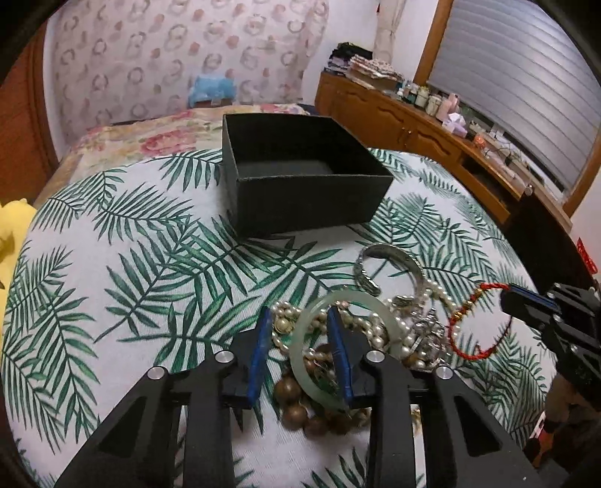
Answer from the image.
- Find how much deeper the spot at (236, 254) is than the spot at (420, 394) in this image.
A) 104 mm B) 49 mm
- A
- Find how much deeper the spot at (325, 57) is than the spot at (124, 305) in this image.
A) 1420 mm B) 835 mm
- A
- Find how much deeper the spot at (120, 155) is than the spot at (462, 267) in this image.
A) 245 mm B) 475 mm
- B
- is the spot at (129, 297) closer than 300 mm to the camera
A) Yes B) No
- A
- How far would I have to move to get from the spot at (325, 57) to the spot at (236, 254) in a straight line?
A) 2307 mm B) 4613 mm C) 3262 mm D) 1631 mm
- A
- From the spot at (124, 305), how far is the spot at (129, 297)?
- 7 mm
